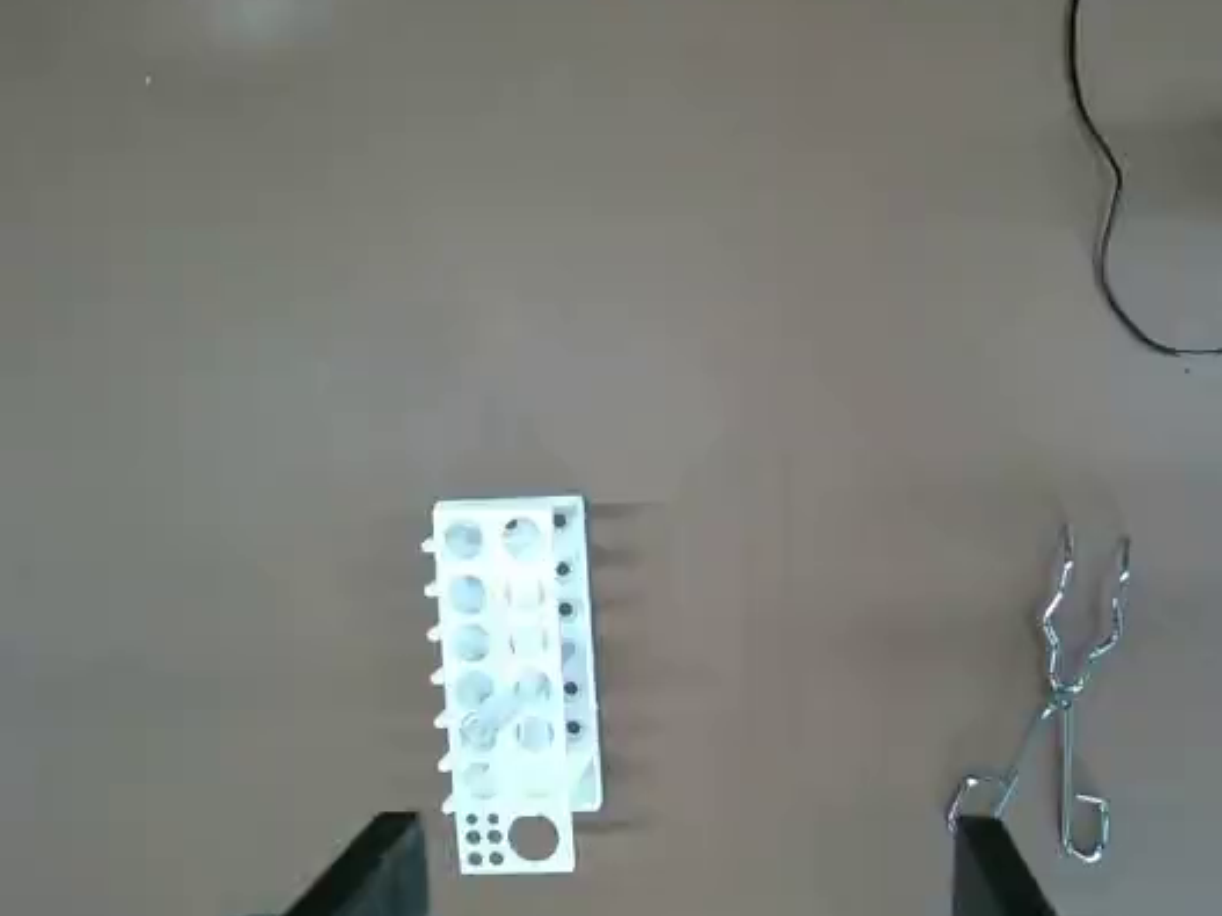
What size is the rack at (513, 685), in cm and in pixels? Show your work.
Physical span ~ 22.7 cm
Opposite edges: (503, 499), (527, 873)
Span in pixels = sqrt((527 - 503)**2 + (873 - 499)**2) = 375 px
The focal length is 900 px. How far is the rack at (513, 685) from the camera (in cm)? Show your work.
Distance from the camera = focal length * physical span / span in pixels = 900 * 22.7 / 375 = 54.5 cm
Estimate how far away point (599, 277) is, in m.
0.593
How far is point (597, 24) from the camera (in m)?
0.575
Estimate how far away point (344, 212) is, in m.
0.592
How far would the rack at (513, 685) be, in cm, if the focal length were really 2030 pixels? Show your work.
Distance from the camera = focal length * physical span / span in pixels = 2030 * 22.7 / 375 = 122.9 cm
